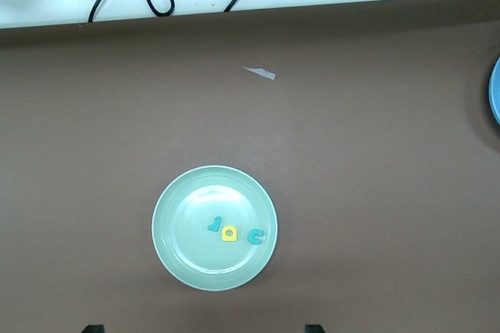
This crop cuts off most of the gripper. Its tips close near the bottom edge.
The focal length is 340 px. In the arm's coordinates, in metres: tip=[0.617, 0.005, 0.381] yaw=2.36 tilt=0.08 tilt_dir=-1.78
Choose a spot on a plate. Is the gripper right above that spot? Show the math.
Plate: at (216, 226)
Going straight down, the gripper lands at: (231, 238)
Gap right in the image ≈ -0.024 m
Gap up in the image ≈ 0.020 m
Image right, in the arm's axes = (cos(yaw), sin(yaw)) = (cos(2.36), sin(2.36)) = (-0.710, 0.704)
Image up, in the arm's axes = (-sin(yaw), cos(yaw)) = (-0.704, -0.710)
Move = gap right * image right + gap up * image up = -0.024 * (-0.710, 0.704) + 0.020 * (-0.704, -0.710) = (0.003, -0.031) m
Target = tip + move = (0.617, 0.005) + (0.003, -0.031) = (0.620, -0.026) m
Length of the move = sqrt(0.003^2 + (-0.031)^2) = 0.031 m
Lined up (within 0.02 m)? 0.031 >= 0.02, so no
